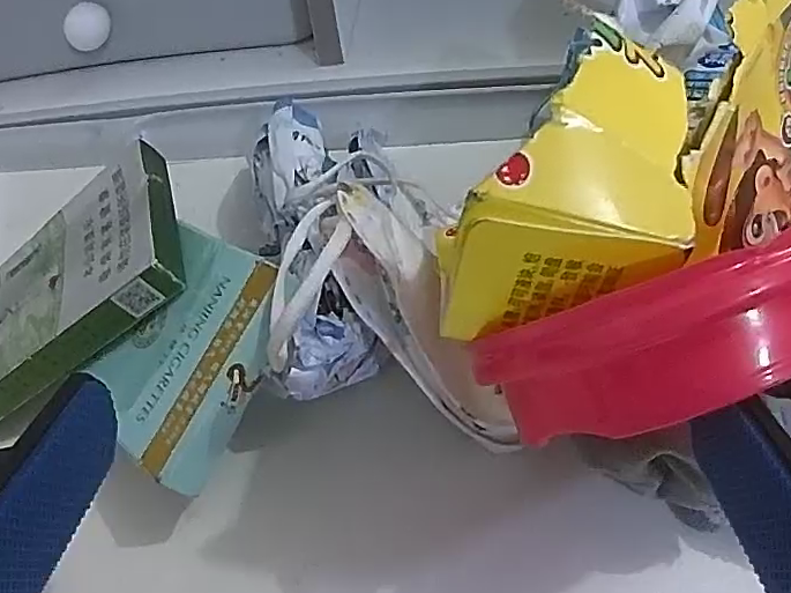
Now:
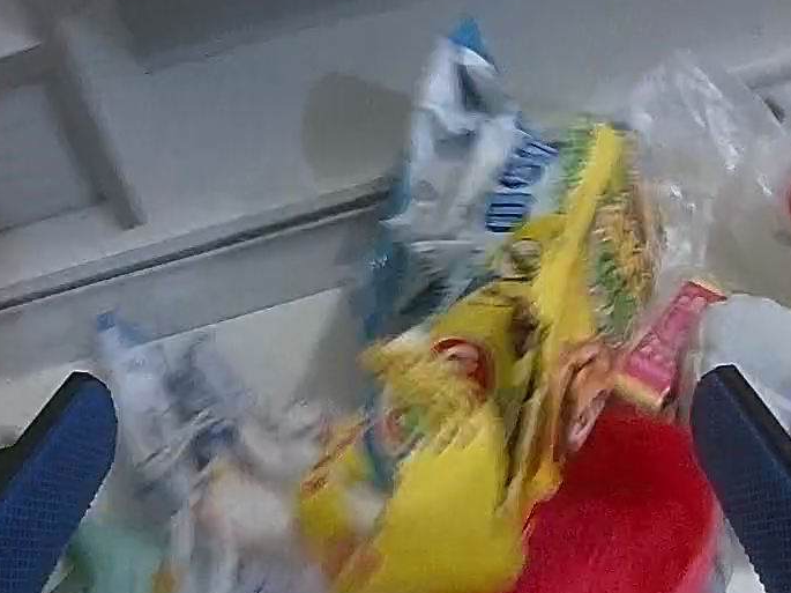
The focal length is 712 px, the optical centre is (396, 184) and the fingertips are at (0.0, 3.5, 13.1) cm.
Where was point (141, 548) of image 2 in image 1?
[244, 257]
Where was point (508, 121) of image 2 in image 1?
out of view
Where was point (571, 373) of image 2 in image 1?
[753, 161]
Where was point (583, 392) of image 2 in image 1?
[763, 193]
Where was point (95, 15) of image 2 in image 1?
out of view
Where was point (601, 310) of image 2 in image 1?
[790, 118]
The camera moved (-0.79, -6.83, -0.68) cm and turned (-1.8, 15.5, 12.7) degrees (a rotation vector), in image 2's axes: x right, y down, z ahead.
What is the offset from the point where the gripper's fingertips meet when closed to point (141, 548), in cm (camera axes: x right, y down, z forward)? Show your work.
Same point in image 1: (244, 257)
Lens distortion: too large to triangulate
Depth ~ 15.8 cm
Right of the camera ~ -6.6 cm
Down from the camera ~ 9.4 cm
Offset = (right, down, depth) - fingertips = (-6.6, 9.4, 15.8) - (0.0, 3.5, 13.1) = (-6.6, 5.9, 2.7) cm
If I closed now, would that point be between the fingertips? no
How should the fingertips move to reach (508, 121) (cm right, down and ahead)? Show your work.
Same point in image 1: out of view, so can't triangulate
Depth ~ 25.3 cm
Right of the camera = (x - centre x) * depth / focal length = (508 - 396) * 25.3 / 712 = 4.0 cm
Down from the camera = (y - centre y) * depth / focal length = (121 - 184) * 25.3 / 712 = -2.2 cm
Offset = (right, down, depth) - fingertips = (4.0, -2.2, 25.3) - (0.0, 3.5, 13.1) = (4.0, -5.7, 12.2) cm
If I closed now, would that point be between the fingertips? no
